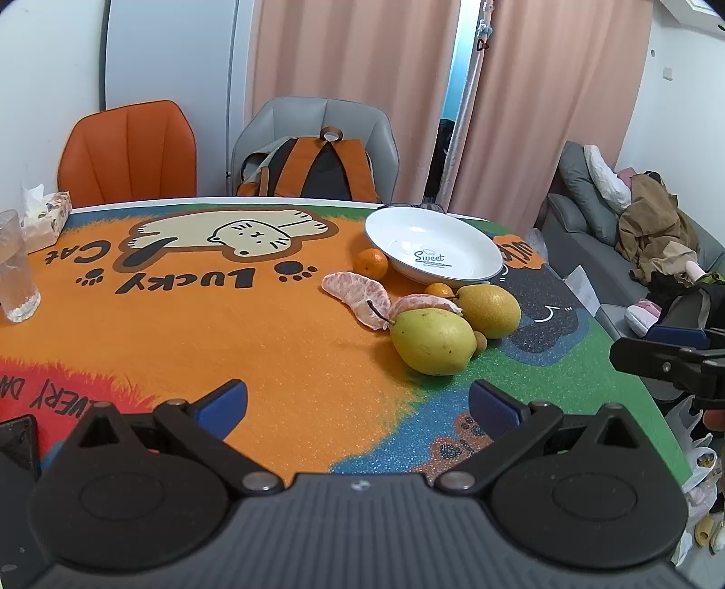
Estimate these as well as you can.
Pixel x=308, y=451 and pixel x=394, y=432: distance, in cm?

7.2 cm

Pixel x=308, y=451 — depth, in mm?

240 mm

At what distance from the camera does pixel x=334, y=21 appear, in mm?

1124 mm

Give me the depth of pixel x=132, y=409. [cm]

23.0 cm

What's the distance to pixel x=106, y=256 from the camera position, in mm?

385 mm

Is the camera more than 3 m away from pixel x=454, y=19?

nope

